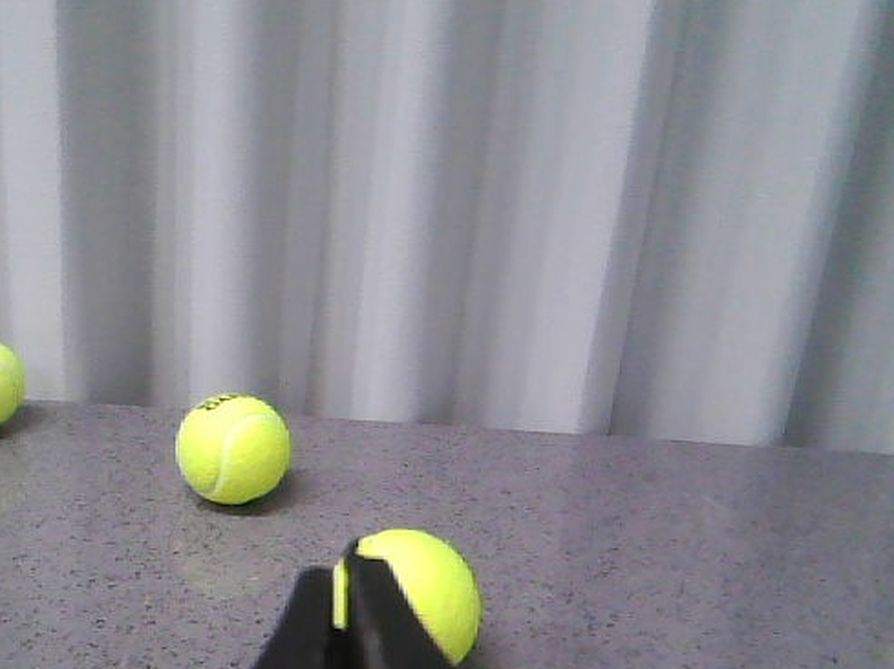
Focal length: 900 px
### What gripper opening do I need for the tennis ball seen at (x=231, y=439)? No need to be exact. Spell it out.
seven centimetres

